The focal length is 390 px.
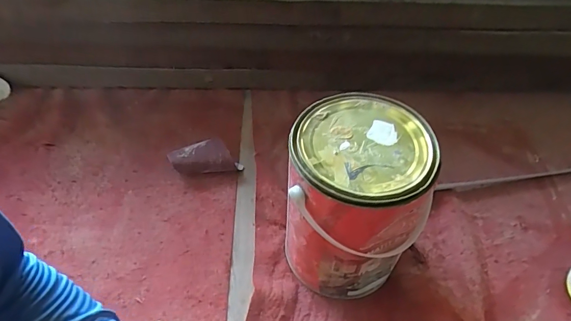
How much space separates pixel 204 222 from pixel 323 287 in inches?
9.08

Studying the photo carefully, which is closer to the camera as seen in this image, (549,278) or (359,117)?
(359,117)

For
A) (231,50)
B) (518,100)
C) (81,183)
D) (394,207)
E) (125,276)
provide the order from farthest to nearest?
(518,100) > (231,50) > (81,183) > (125,276) > (394,207)

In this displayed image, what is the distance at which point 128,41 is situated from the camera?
775 millimetres

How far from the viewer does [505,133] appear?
0.826 metres

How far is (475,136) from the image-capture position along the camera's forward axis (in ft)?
2.612

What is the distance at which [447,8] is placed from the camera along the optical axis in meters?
0.743

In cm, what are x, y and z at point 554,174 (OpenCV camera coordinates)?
(52.9, 2.8, 75.7)

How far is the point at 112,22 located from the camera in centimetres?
72.7

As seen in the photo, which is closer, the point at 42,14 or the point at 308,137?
the point at 308,137

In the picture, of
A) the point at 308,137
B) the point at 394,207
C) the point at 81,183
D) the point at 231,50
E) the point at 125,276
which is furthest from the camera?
the point at 231,50

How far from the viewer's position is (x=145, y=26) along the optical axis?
74.6cm

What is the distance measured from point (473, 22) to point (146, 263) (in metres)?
0.760

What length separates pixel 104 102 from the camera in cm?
85.2

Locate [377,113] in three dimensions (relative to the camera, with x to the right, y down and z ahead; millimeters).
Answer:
(116, -60, 488)

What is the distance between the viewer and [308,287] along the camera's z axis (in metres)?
0.585

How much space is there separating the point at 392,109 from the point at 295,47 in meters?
0.375

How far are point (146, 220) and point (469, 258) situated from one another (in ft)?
1.755

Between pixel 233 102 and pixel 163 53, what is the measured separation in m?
0.179

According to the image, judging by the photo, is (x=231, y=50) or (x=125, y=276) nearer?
(x=125, y=276)

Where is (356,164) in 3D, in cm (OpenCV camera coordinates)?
(7.9, 0.5, 43.3)

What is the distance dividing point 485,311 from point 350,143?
13.38 inches

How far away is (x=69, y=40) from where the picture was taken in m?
0.766
